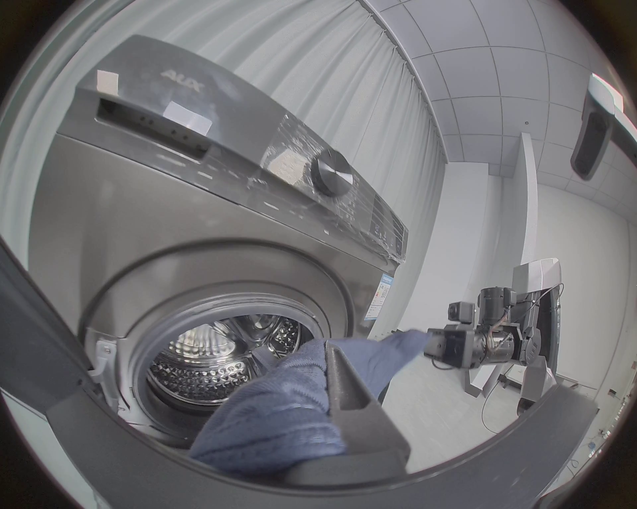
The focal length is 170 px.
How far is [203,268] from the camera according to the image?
150 mm

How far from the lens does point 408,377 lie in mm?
1162

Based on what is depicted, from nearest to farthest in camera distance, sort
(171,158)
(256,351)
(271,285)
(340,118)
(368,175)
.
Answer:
(171,158) → (271,285) → (256,351) → (340,118) → (368,175)

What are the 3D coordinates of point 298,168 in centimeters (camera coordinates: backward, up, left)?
(-17.0, 9.1, 2.1)

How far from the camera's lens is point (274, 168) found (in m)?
0.15

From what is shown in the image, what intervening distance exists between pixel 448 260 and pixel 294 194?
8.608 ft

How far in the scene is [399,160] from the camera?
4.352 feet

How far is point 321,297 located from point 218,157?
0.735 feet

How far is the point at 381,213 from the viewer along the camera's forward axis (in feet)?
0.97

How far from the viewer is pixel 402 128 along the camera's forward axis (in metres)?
1.27

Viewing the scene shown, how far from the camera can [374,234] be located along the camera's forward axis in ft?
0.92

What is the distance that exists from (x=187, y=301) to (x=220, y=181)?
12.2 centimetres

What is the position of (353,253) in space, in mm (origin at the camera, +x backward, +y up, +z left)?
(-266, 1, -55)

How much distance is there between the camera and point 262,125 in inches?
5.43

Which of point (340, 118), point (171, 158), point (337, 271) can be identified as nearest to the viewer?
point (171, 158)

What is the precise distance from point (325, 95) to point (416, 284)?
2.45 meters

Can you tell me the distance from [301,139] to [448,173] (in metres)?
3.27

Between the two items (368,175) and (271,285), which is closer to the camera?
(271,285)

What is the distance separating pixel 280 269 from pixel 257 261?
32 mm

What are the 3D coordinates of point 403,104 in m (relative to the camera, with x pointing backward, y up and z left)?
(-1.203, 1.421, -0.808)

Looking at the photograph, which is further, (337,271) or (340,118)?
(340,118)

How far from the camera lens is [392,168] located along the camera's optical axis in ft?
4.20

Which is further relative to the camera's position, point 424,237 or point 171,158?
point 424,237
